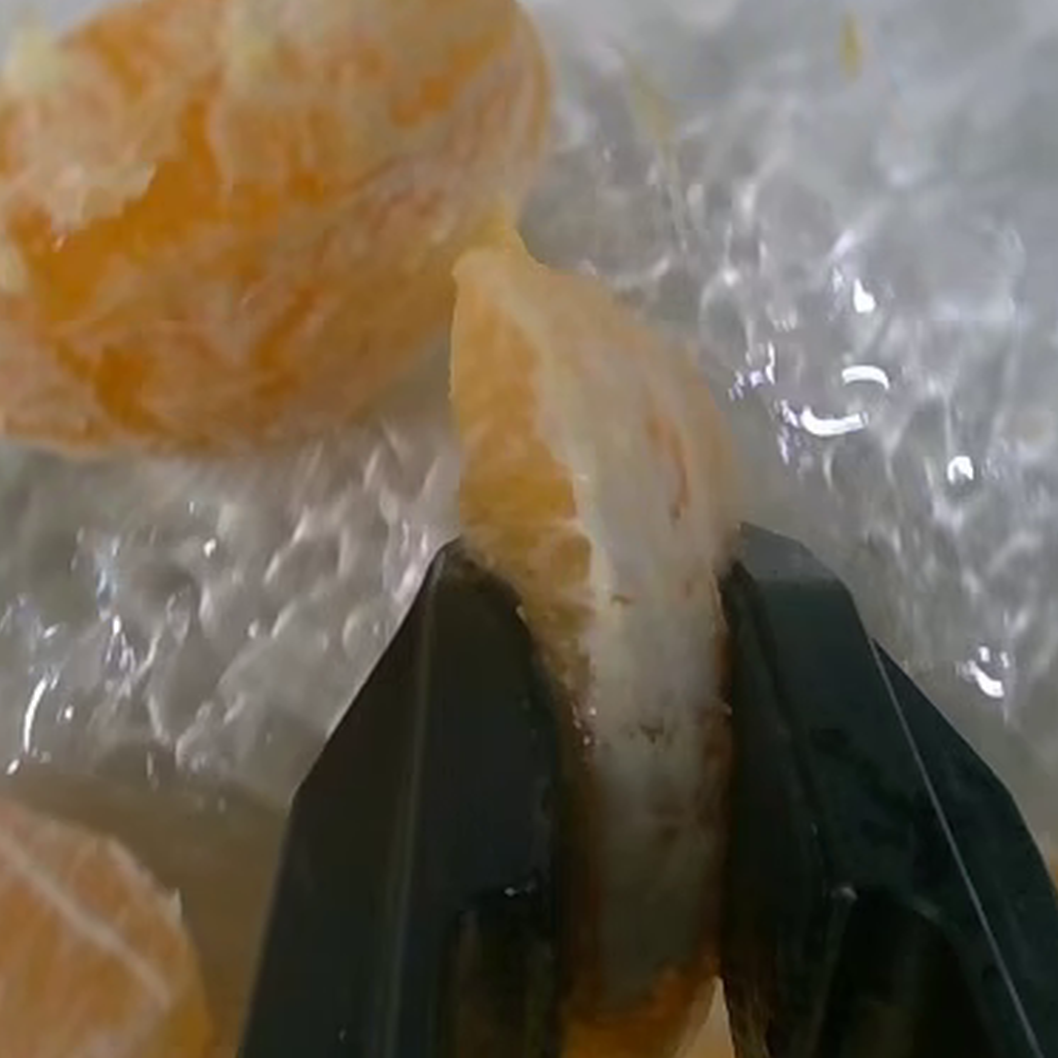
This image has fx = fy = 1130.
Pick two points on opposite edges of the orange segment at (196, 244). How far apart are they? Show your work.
Actual size: about 3.7 cm
Endpoints: (108, 12), (270, 438)
Size in pixels = sqrt((270 - 108)^2 + (438 - 12)^2) = 456 px
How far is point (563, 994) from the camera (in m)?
0.07
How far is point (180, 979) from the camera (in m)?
0.08
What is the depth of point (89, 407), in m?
0.09
